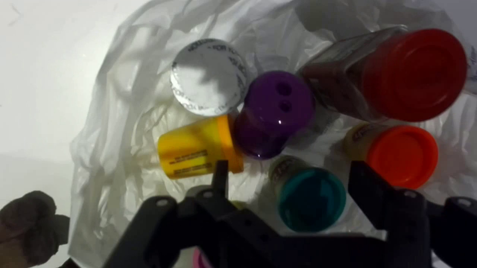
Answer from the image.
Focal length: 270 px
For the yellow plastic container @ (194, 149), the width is 36 millimetres.
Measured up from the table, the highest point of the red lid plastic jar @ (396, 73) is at 109 millimetres.
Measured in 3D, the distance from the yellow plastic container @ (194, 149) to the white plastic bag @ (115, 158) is 55 millimetres.
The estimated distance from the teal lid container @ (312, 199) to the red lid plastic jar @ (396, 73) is 104 millimetres.
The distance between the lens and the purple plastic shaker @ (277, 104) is 134 millimetres.
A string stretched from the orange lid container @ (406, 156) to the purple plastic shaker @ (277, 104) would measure 124 millimetres.
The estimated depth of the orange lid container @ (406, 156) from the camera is 199 millimetres.
